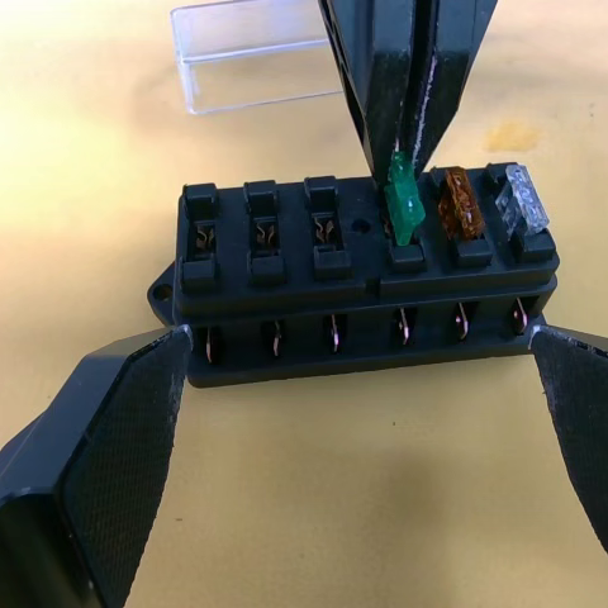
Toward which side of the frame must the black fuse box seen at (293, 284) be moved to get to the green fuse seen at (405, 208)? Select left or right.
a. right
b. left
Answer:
a. right
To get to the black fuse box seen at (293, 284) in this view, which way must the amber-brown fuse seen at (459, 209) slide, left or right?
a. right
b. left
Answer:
b. left
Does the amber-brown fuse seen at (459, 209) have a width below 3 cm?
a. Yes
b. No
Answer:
a. Yes
